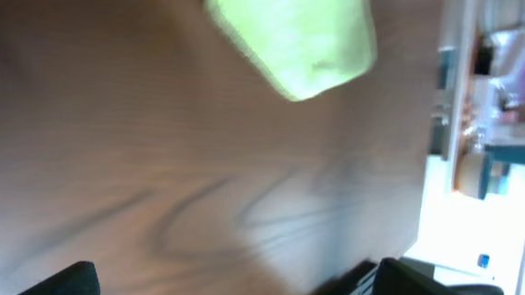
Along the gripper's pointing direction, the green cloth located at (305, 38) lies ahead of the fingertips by 12 inches.
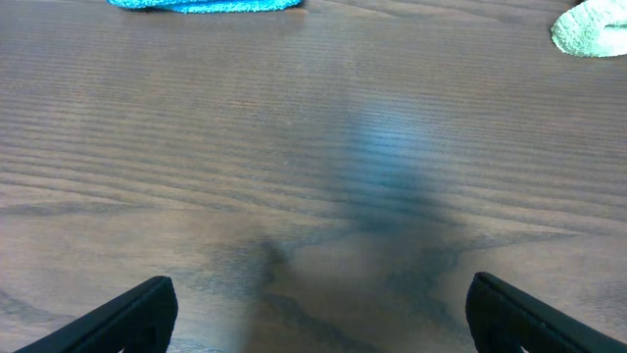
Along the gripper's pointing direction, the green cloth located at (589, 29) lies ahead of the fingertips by 8 inches.
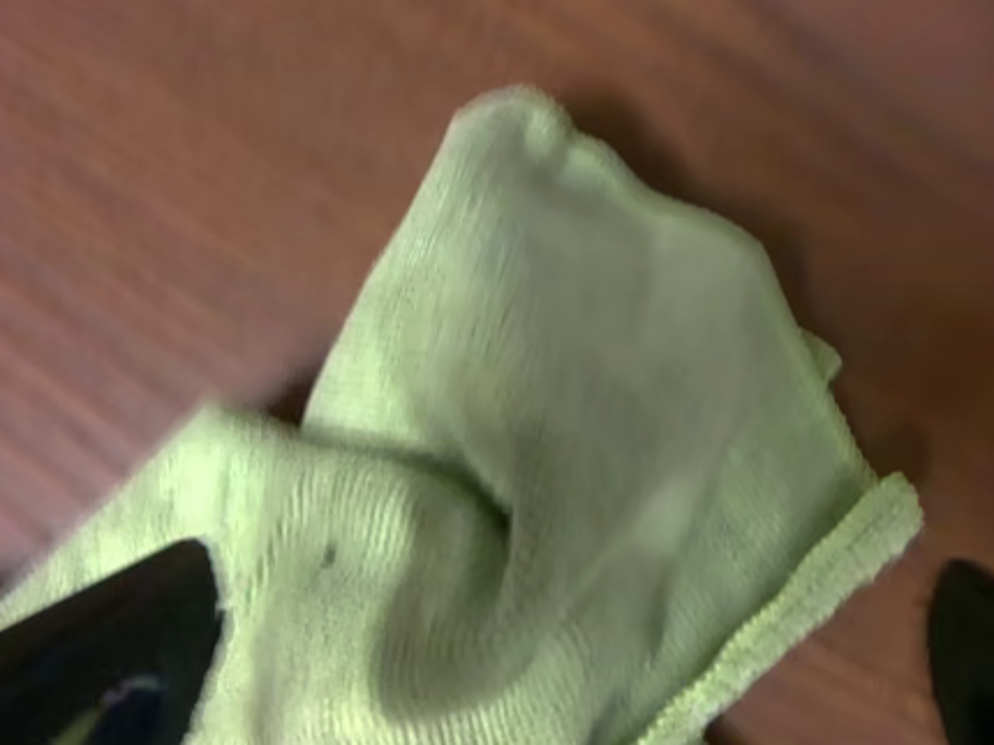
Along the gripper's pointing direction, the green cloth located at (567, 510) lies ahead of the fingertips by 3 inches.
